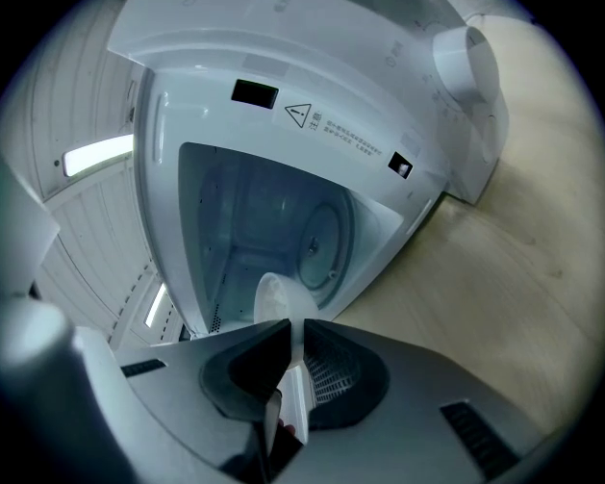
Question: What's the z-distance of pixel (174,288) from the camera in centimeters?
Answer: 12.0 cm

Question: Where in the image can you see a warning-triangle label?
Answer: (299,114)

